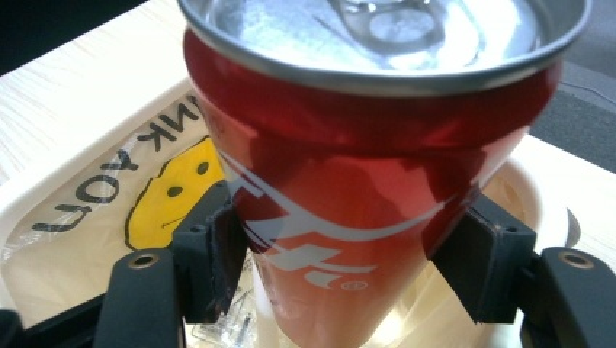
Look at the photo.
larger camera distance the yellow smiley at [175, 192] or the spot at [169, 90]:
the yellow smiley at [175, 192]
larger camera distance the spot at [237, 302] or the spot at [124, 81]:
the spot at [124, 81]
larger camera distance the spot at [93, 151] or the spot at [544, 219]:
the spot at [93, 151]
